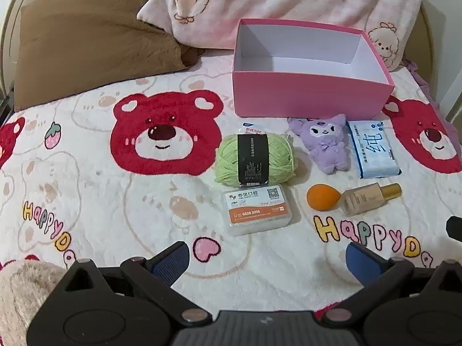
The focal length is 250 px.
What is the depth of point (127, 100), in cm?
46.8
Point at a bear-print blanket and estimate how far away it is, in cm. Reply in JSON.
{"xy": [131, 198], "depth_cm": 36.5}
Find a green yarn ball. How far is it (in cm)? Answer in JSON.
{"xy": [254, 160], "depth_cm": 33.8}
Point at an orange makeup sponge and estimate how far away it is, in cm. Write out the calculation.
Pixel: (322, 197)
Opposite edges: (308, 190), (336, 205)
Apparent span = sqrt((336 - 308)^2 + (205 - 190)^2) = 32 px
Physical span ≈ 4.9 cm
Distance from the camera = focal length * physical span / apparent span = 250 * 4.9 / 32 = 38.3 cm
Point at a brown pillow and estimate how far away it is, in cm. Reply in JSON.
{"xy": [92, 50], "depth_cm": 42.0}
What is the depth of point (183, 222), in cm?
35.1
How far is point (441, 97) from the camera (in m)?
0.887
